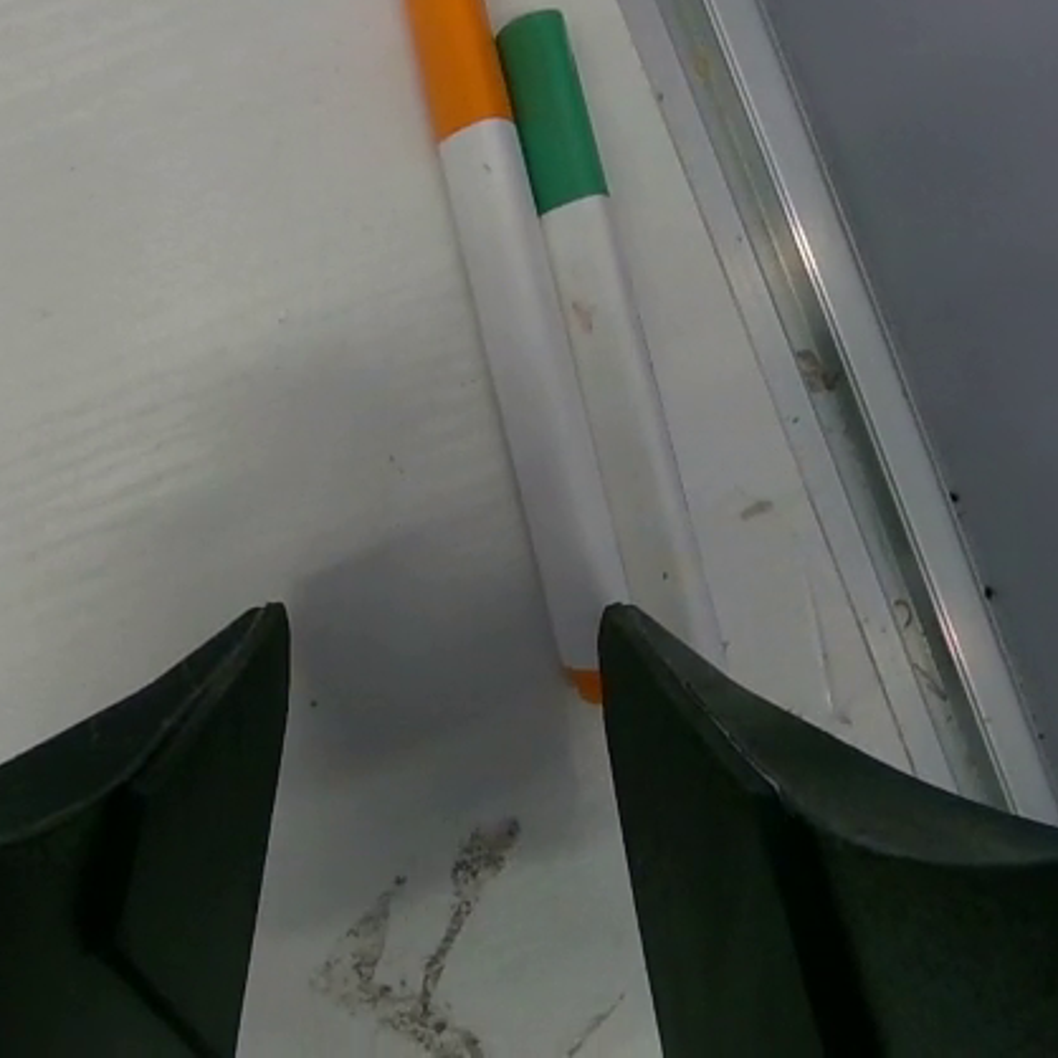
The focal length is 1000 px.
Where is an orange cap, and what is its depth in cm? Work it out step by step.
Location: (451, 34)
Opposite edges: (410, 41), (486, 22)
Apparent span = √((486 - 410)² + (41 - 22)²) = 78 px
Real span ≈ 1.3 cm
Depth = focal length × real span / apparent span = 1000 × 1.3 / 78 = 16.7 cm
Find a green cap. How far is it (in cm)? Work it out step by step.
Location: (550, 110)
Opposite edges: (527, 13), (571, 200)
Apparent span = √((571 - 527)² + (200 - 13)²) = 192 px
Real span ≈ 3.0 cm
Depth = focal length × real span / apparent span = 1000 × 3.0 / 192 = 15.6 cm
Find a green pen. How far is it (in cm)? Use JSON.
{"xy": [639, 439], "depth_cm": 16.2}
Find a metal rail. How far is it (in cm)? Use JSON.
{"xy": [811, 353], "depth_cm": 19.8}
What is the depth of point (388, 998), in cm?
16.3
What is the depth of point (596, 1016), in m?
0.17
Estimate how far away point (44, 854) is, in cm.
6.1
